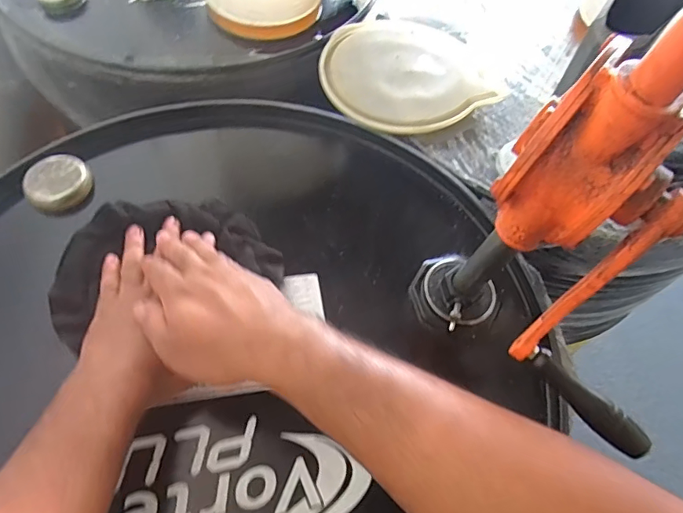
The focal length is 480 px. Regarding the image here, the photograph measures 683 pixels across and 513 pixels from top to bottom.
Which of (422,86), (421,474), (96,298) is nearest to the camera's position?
(421,474)

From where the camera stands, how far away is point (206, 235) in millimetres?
467

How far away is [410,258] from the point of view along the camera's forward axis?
48.7cm

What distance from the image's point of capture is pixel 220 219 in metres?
0.480

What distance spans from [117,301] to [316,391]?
8.47 inches

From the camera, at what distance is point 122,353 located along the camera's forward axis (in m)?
0.339

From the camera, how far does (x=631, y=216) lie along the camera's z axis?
289 mm

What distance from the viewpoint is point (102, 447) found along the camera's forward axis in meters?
0.289

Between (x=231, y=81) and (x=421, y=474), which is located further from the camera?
(x=231, y=81)

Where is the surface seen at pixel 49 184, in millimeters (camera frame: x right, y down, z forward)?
(-295, -73, 486)

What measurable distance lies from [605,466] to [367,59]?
525 millimetres

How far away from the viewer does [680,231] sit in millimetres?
288

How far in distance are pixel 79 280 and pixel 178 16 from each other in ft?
1.381

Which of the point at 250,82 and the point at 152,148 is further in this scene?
the point at 152,148

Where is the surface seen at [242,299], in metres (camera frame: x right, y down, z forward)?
(-0.070, 0.031, 0.342)

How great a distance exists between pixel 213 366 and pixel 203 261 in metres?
0.106

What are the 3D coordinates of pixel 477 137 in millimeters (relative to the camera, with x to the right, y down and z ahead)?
(160, -140, 568)

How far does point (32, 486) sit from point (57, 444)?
0.96 inches

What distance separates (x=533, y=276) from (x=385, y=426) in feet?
0.862

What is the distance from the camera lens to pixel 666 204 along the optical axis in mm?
287

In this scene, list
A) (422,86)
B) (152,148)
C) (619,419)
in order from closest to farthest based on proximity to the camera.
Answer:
(619,419)
(422,86)
(152,148)

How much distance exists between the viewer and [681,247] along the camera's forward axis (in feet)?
1.702

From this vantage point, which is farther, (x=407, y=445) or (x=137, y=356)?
(x=137, y=356)
